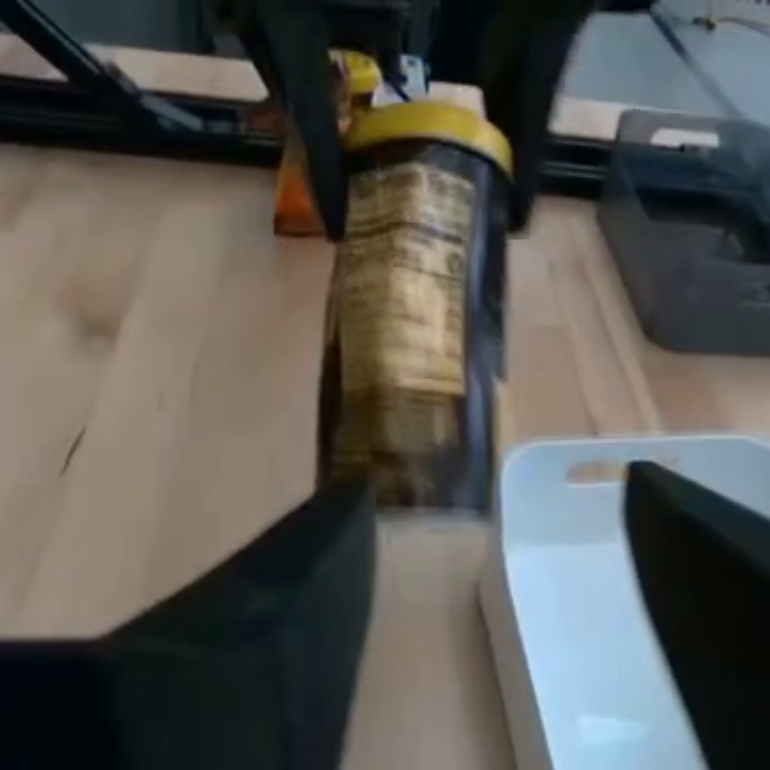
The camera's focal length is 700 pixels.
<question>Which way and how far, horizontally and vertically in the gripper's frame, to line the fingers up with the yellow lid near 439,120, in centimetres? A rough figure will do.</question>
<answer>The gripper should go 1 cm to the left and 6 cm up.</answer>
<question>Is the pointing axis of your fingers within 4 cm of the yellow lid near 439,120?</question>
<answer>no</answer>
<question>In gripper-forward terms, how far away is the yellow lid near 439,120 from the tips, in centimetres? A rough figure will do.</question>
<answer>10 cm in the pointing direction.</answer>
